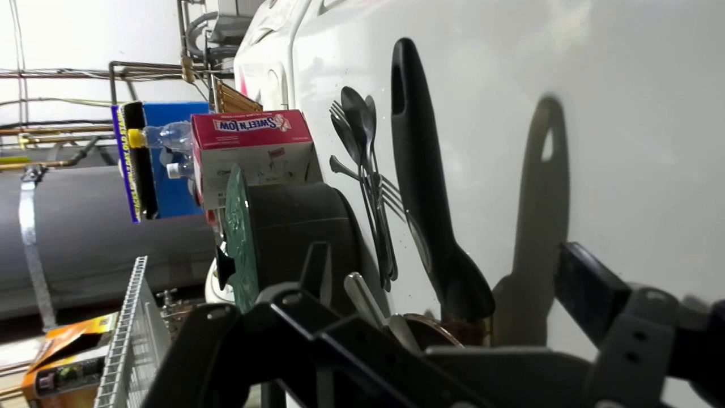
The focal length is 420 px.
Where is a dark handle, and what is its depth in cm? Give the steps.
Pixel: (459, 282)
Endpoints: (392, 69), (469, 320)
Span in pixels = √((469 - 392)² + (320 - 69)²) = 263 px
True span ≈ 14.4 cm
Depth = focal length · true span / span in pixels = 420 · 14.4 / 263 = 23.0 cm
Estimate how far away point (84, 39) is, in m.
2.069
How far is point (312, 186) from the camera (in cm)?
49.5
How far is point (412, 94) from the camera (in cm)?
20.5
